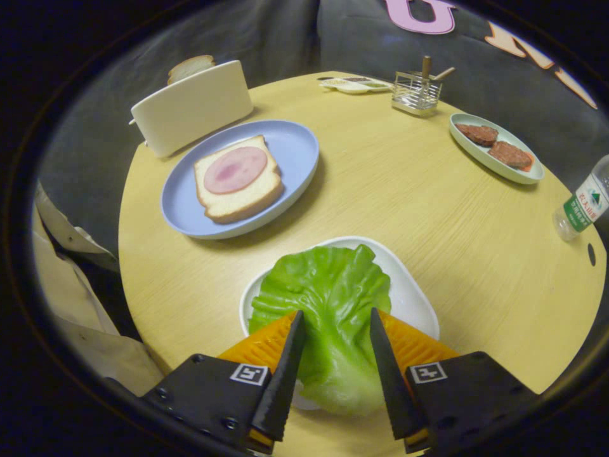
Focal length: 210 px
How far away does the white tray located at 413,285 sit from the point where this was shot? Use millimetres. I'd estimate 147 millimetres.
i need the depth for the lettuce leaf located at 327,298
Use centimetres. Its depth is about 14.4 centimetres.
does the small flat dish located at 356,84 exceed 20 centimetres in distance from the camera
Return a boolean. True
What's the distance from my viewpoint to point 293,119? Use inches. Point 293,119 sits about 13.3 inches away.
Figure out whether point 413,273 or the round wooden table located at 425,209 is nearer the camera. The nearer one is point 413,273.
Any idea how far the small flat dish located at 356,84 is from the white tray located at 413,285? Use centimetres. Roughly 54.3 centimetres in a straight line.
